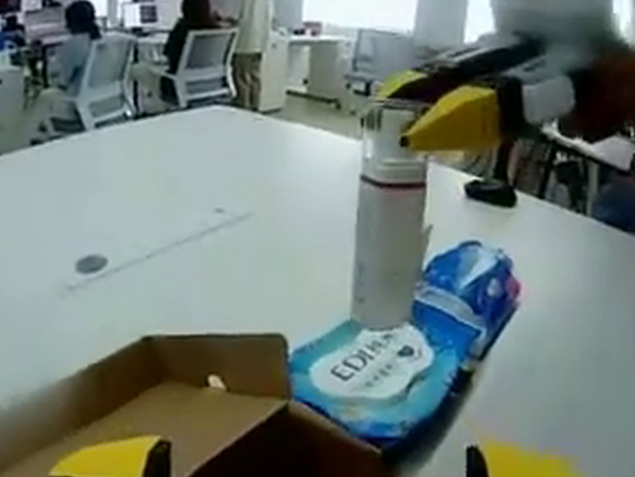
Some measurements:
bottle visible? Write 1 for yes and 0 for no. 1
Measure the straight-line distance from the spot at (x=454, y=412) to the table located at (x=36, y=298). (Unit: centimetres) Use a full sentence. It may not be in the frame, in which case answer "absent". Measured point to point, the spot at (x=454, y=412) and the table located at (x=36, y=298) are 44.2 cm apart.
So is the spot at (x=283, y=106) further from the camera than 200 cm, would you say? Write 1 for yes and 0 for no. 1
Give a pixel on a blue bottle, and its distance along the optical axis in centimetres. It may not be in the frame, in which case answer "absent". absent
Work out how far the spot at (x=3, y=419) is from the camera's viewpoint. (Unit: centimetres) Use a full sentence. The spot at (x=3, y=419) appears at a camera distance of 25.2 cm.
